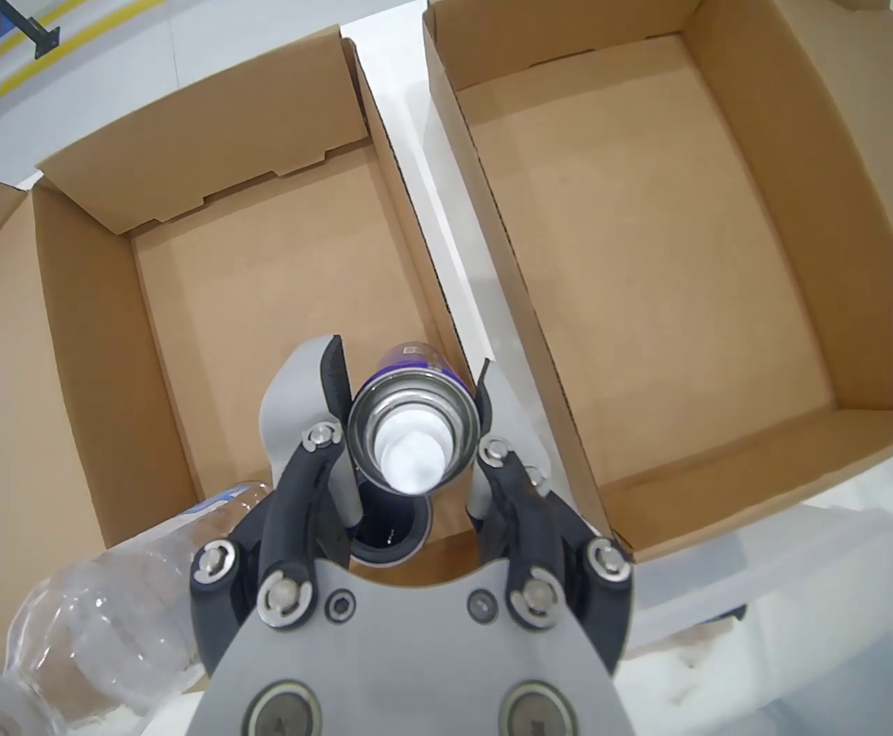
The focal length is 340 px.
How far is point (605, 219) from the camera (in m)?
0.228
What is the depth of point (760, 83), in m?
0.191
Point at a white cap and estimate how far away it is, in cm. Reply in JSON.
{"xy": [414, 440], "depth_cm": 9.8}
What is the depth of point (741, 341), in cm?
21.9
